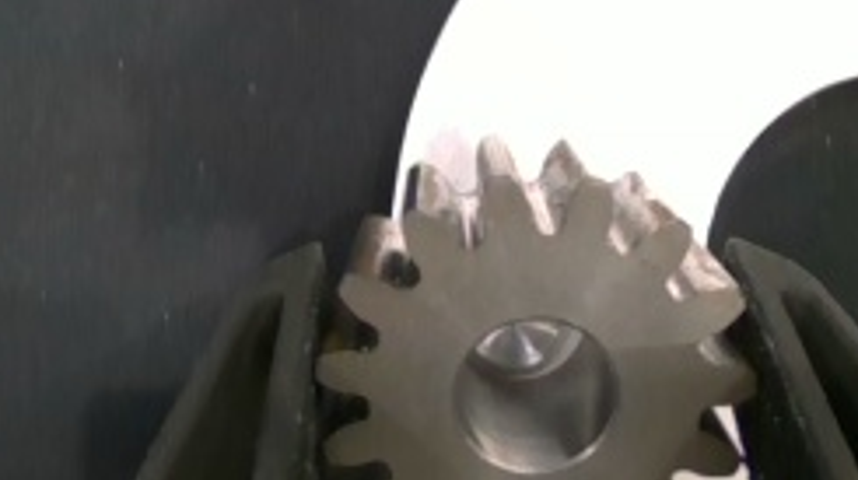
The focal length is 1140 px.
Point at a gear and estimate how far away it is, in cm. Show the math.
Location: (544, 299)
Edges: (364, 325), (708, 407)
Apparent size = √((708 − 364)² + (407 − 325)²) = 354 px
True size ≈ 3.3 cm
Depth = focal length × true size ÷ apparent size = 1140 × 3.3 ÷ 354 = 10.6 cm
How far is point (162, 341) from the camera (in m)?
0.168
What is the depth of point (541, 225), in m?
0.103
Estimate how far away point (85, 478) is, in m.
0.173
